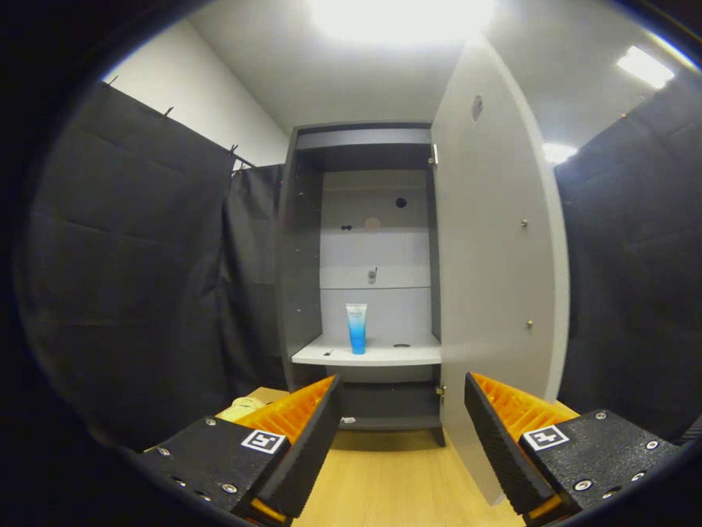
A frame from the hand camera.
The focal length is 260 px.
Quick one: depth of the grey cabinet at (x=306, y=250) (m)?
0.697 m.
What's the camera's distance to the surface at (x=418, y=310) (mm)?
758 mm.
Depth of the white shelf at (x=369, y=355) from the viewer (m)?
0.542 m.
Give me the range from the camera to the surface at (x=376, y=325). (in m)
0.772 m.
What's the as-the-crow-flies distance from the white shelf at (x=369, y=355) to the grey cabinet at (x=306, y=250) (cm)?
35.2 cm.
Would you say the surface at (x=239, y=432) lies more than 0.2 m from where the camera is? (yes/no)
No.
